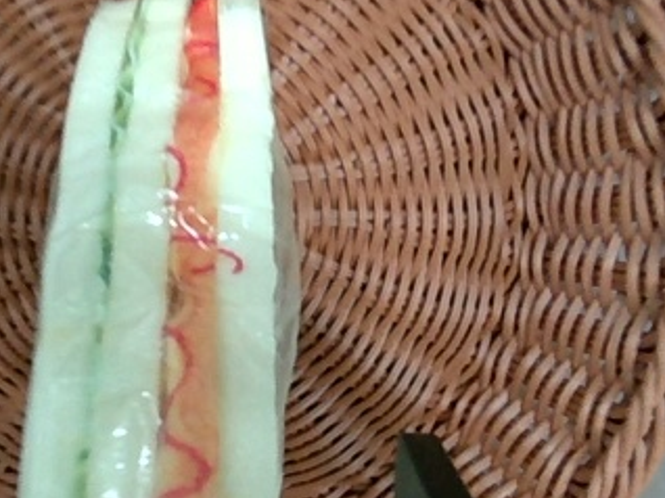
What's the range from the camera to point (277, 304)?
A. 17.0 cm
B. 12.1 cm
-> A
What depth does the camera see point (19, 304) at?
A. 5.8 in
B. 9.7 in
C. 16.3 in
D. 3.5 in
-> B
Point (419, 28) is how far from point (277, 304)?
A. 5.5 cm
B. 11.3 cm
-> B
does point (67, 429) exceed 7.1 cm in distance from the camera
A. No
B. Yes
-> B
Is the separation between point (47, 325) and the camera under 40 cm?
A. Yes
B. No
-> A
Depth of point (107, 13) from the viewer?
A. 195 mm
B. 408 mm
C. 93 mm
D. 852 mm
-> A
